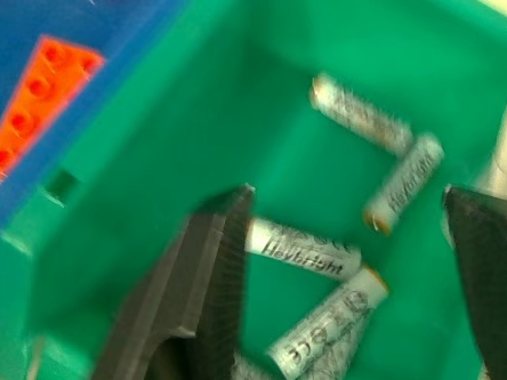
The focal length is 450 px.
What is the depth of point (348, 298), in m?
0.186
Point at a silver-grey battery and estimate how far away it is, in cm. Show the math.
Pixel: (409, 176)
Opposite edges: (372, 228), (437, 138)
Size in the image = √((437 − 372)² + (228 − 138)²) = 111 px
Real size ≈ 5.5 cm
Distance from the camera = focal length × real size / size in the image = 450 × 5.5 / 111 = 22.3 cm
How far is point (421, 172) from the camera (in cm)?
21.3
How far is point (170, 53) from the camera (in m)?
0.136
